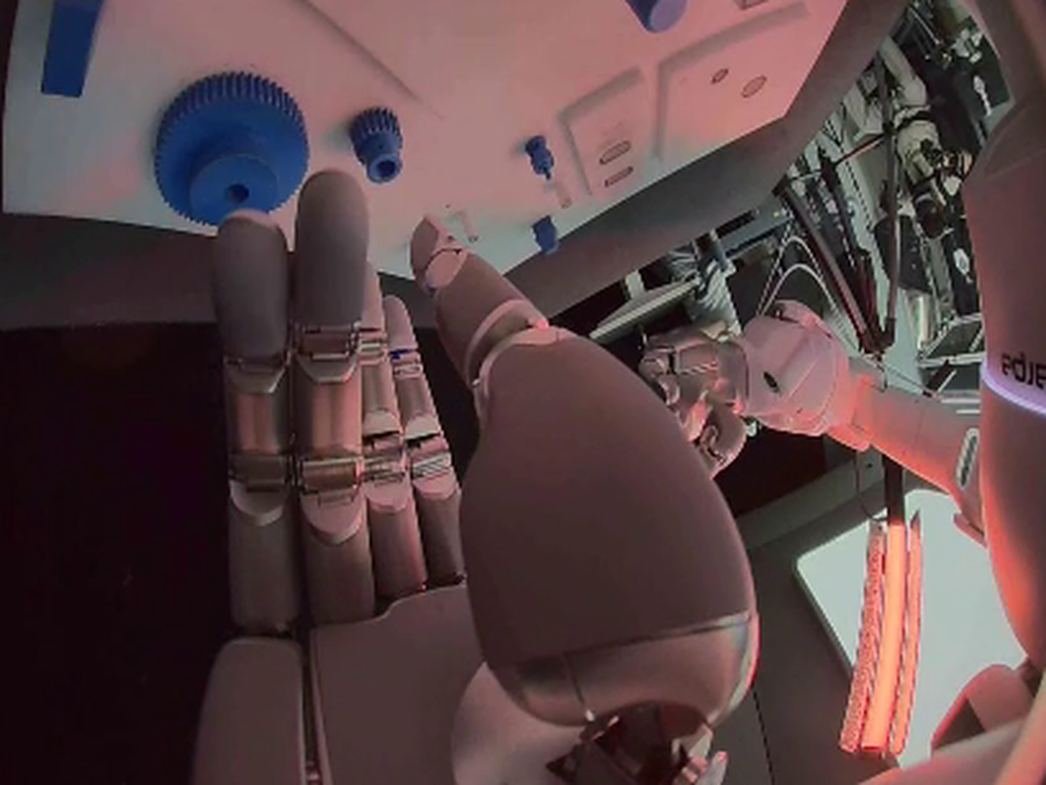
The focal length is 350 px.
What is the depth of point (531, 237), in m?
0.315
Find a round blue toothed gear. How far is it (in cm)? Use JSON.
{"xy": [378, 132], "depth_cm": 12.5}
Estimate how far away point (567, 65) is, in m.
0.140
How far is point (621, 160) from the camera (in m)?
0.225
